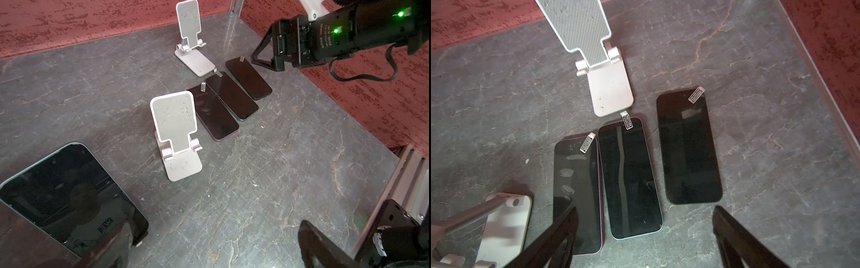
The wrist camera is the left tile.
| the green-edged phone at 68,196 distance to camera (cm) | 17.2 |
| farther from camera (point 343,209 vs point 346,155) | point 346,155 |
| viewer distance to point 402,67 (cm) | 41.6 |
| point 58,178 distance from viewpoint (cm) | 16.5 |
